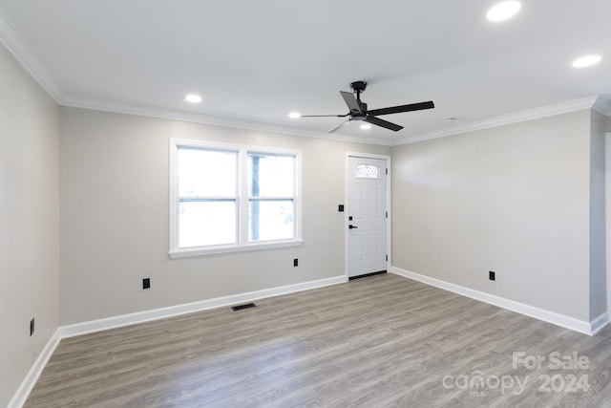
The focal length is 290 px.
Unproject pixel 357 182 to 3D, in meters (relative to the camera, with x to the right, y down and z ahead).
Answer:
(0.90, -0.38, 5.08)

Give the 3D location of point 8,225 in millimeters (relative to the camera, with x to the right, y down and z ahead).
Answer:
(-1944, 137, 1927)

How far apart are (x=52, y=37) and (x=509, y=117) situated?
15.0 feet

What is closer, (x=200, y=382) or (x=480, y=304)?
(x=200, y=382)

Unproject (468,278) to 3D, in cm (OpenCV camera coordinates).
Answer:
(235, 107, 425)

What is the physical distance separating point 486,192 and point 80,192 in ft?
16.1

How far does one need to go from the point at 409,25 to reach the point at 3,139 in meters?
2.63

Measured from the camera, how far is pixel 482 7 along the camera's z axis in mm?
1605

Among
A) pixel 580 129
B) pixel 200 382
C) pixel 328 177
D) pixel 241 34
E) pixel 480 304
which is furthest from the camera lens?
pixel 328 177

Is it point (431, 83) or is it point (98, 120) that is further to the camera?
point (98, 120)

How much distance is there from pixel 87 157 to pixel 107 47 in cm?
153

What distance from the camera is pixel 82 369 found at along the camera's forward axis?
247cm

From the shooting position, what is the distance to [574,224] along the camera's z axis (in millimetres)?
3201

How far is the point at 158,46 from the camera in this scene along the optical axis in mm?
2053

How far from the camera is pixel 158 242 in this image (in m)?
3.50

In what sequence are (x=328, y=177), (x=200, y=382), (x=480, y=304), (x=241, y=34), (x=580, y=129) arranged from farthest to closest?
1. (x=328, y=177)
2. (x=480, y=304)
3. (x=580, y=129)
4. (x=200, y=382)
5. (x=241, y=34)

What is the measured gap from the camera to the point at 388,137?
508 cm

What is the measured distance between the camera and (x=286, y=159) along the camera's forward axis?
4.46 m

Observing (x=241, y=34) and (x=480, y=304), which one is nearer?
(x=241, y=34)

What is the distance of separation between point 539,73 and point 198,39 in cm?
271

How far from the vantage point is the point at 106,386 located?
2252mm

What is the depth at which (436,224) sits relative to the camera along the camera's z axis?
185 inches

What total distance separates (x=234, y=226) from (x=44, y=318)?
6.82 ft
